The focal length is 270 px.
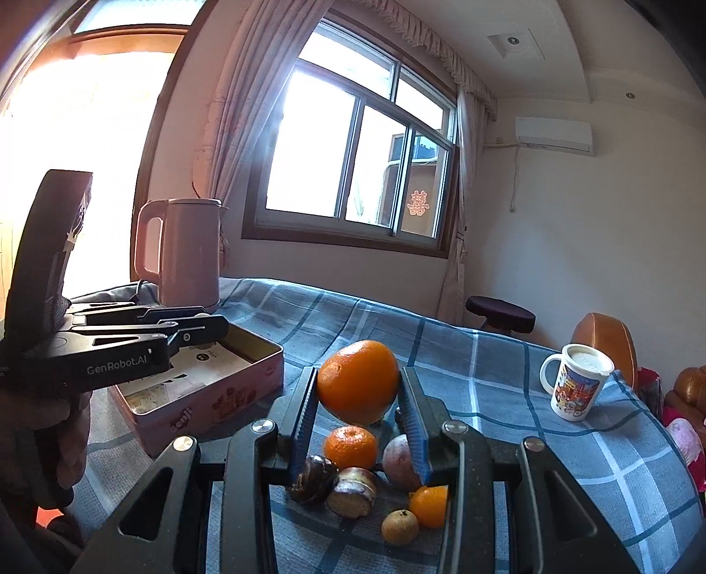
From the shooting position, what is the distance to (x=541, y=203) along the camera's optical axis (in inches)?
74.88

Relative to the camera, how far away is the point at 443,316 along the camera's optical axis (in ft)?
8.049

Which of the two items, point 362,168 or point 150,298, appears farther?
point 362,168

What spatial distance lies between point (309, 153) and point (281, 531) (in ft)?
5.296

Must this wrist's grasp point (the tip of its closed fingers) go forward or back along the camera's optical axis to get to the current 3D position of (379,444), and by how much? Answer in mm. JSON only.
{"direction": "forward", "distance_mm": 119}

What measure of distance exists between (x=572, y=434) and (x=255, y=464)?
411 mm

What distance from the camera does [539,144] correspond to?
1.728m

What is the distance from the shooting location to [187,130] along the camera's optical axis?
32.70 inches

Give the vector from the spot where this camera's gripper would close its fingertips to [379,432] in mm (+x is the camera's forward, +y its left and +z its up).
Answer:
(137, -24, -101)

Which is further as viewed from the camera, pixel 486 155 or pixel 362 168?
pixel 486 155

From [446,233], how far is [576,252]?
1225 mm

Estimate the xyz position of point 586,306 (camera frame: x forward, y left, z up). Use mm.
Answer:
(1671, -1940, -17)

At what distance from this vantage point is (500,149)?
209.9cm

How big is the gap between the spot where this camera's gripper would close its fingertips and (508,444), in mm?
77

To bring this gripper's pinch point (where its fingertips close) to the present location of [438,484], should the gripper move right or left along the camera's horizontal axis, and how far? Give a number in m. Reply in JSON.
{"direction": "right", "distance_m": 0.023}

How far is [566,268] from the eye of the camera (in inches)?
70.68

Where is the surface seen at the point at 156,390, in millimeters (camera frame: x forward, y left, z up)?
(238, 230, -100)

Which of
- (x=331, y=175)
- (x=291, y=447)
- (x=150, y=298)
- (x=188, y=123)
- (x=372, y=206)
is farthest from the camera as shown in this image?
(x=372, y=206)

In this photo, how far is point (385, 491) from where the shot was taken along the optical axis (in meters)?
0.189

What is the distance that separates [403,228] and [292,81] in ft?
4.568

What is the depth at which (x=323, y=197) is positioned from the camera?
5.042 feet

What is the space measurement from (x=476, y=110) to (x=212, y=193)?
7.879 ft

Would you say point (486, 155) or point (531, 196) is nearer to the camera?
point (531, 196)

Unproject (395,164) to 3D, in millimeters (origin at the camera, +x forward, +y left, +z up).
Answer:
(1817, -292, 1040)

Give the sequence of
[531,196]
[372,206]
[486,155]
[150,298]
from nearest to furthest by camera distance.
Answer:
[150,298], [372,206], [531,196], [486,155]

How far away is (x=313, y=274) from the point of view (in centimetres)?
153.9

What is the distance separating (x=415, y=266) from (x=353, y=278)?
644mm
